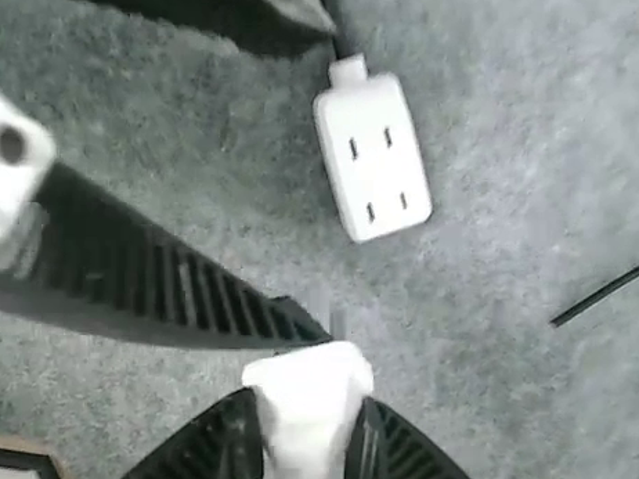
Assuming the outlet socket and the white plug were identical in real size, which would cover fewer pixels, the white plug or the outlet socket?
the outlet socket

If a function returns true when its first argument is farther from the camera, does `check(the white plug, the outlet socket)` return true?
no

